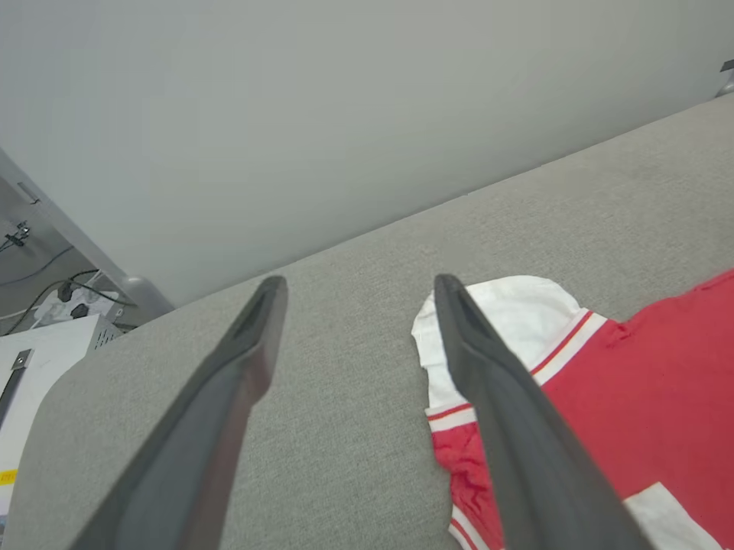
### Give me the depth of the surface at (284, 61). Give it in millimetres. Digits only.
442

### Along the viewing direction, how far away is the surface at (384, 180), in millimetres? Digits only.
625

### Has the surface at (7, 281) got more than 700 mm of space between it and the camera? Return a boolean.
True

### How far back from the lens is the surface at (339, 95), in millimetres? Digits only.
493

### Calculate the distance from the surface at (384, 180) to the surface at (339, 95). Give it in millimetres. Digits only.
170

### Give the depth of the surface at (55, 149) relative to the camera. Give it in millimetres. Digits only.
428

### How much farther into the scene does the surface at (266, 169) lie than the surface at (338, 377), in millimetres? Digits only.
227

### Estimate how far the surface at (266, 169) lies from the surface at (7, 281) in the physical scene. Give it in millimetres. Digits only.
1131

